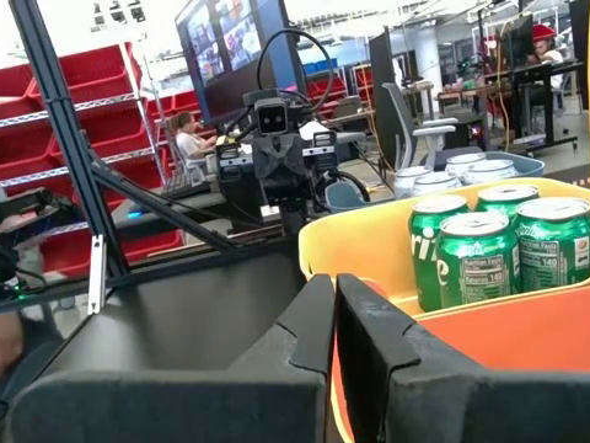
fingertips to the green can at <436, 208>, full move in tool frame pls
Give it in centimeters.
Right: 13.0 centimeters, down: 7.0 centimeters and forward: 28.0 centimeters
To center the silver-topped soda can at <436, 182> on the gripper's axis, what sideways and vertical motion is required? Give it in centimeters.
Right: 16.6 centimeters and down: 7.2 centimeters
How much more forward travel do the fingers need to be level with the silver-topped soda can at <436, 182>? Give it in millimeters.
388 millimeters
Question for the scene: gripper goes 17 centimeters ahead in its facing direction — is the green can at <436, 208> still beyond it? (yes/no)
Yes
